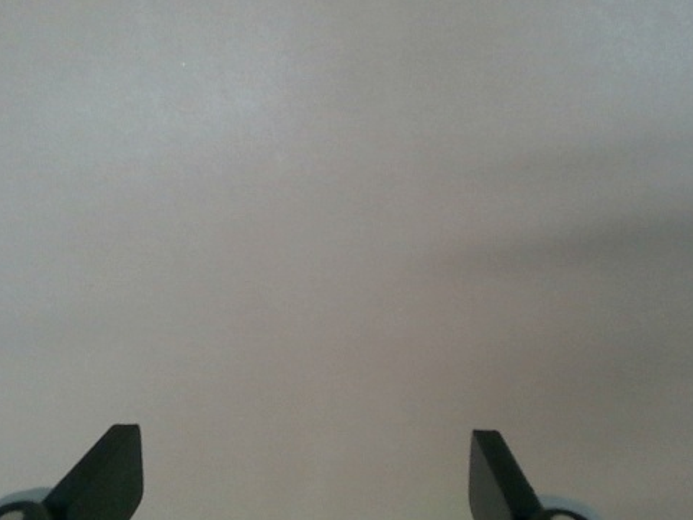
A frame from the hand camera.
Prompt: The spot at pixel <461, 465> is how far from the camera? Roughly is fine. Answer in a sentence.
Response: Looking through the camera, the spot at pixel <461, 465> is about 26 inches away.

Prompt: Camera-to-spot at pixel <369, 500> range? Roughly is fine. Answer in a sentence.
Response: The camera sees the spot at pixel <369, 500> at a depth of 27 inches.

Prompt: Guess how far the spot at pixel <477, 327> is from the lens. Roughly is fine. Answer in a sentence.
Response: As far as I can tell, the spot at pixel <477, 327> is 25 inches from the camera.

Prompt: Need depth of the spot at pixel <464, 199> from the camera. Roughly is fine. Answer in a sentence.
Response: Measured from the camera, the spot at pixel <464, 199> is 23 inches away.

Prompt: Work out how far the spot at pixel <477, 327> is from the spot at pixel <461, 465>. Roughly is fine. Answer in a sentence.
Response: The estimated distance from the spot at pixel <461, 465> to the spot at pixel <477, 327> is 7 inches.

